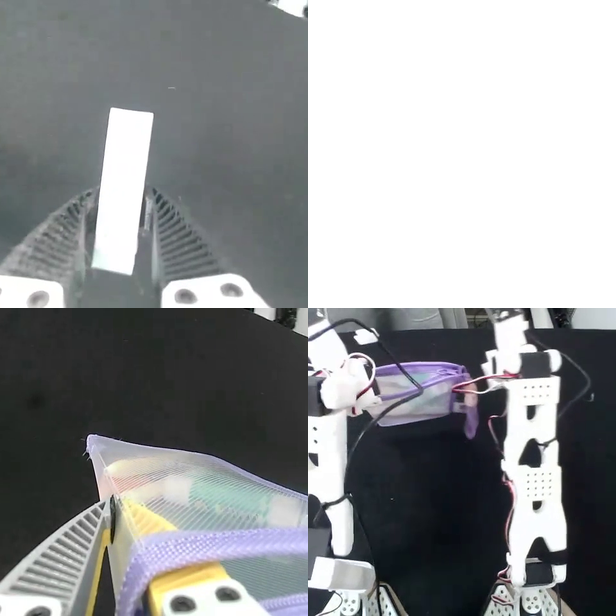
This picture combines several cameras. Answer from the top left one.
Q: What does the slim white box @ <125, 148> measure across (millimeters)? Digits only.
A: 18
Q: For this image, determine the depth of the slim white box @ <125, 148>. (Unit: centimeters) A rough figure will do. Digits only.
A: 12
